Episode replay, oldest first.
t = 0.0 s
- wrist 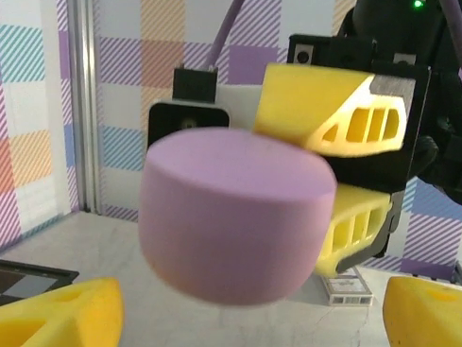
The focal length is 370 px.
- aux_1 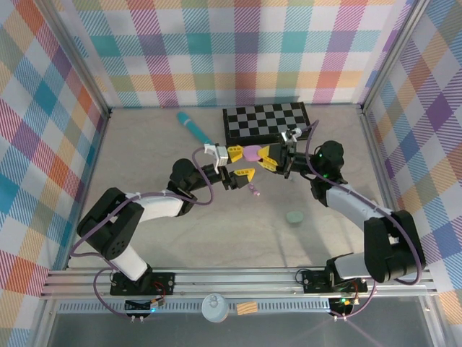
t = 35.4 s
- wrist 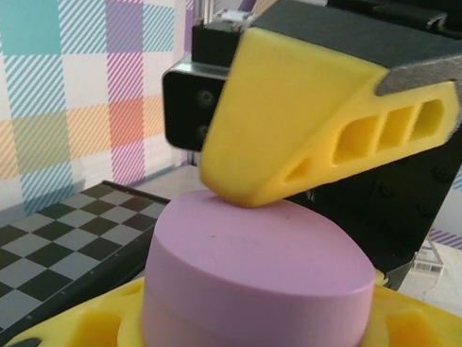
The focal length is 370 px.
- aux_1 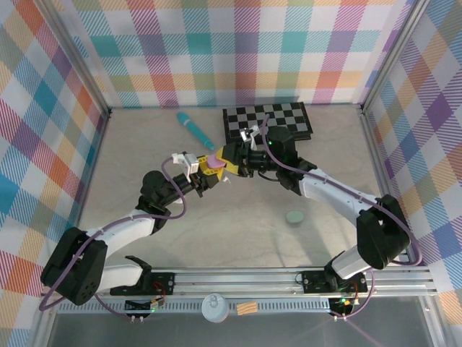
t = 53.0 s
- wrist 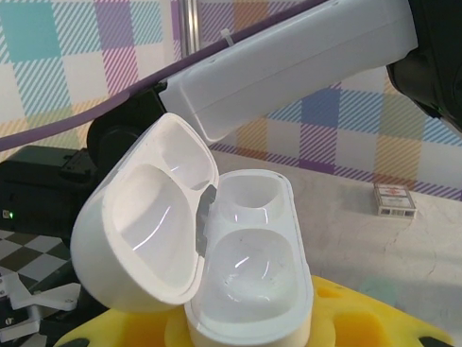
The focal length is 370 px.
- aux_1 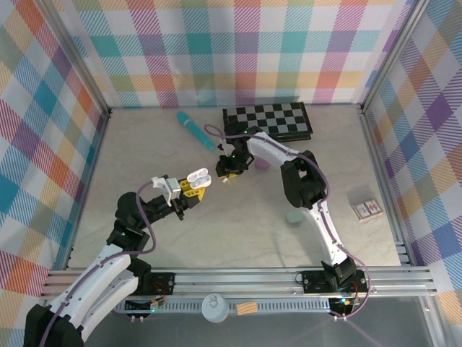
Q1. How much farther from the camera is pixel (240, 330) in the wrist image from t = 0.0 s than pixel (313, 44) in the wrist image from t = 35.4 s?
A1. 382 millimeters

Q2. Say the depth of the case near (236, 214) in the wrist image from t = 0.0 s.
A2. 64 millimeters

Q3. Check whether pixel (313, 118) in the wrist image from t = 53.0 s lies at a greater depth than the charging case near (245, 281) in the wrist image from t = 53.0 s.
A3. yes

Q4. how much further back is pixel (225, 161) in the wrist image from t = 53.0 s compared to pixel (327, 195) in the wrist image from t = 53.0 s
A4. 160 millimeters

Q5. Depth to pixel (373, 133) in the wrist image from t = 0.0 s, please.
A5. 120 millimeters

